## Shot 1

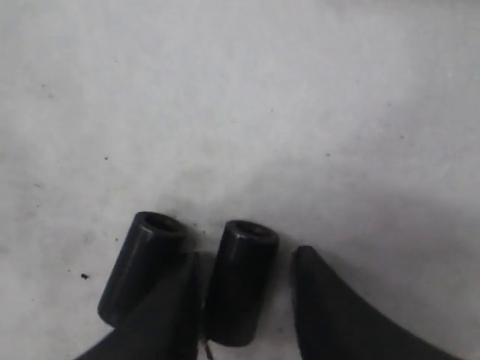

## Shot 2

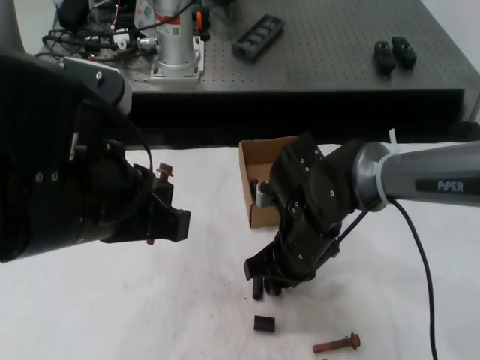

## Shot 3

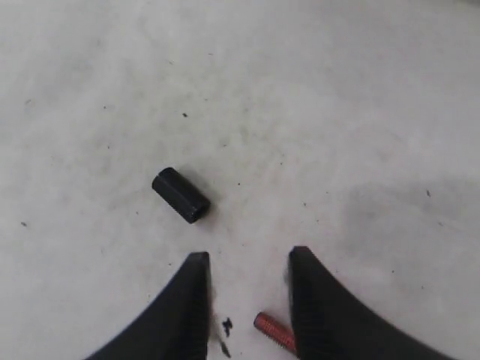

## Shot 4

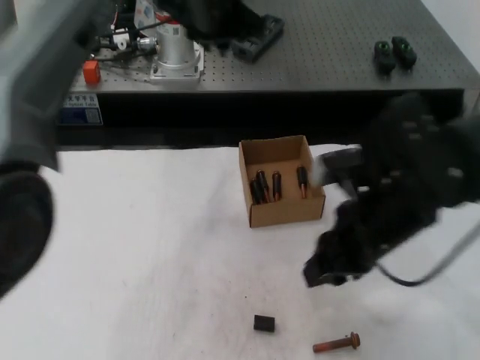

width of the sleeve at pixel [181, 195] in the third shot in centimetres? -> 1.9 centimeters
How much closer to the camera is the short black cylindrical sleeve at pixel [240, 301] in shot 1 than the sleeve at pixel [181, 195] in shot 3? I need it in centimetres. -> 11.3 centimeters
